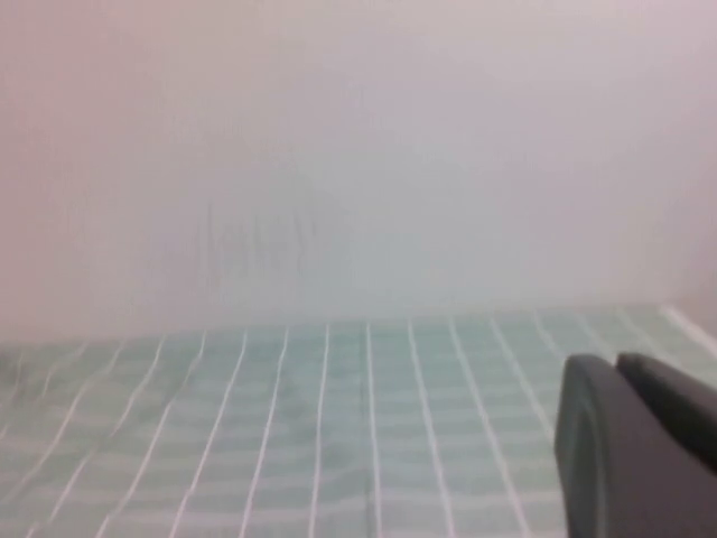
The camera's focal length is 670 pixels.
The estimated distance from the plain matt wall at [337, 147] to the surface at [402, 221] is 4.3 inches.
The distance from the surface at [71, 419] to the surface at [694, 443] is 24.8 inches.
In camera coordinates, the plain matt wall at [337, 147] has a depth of 28.3 inches.
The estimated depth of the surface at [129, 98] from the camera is 27.9 inches.
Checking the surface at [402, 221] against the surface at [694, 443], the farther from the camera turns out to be the surface at [402, 221].
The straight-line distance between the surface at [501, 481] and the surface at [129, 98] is 20.6 inches.
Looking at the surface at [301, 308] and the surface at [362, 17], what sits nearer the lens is the surface at [362, 17].
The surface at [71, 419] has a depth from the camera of 24.8 inches.
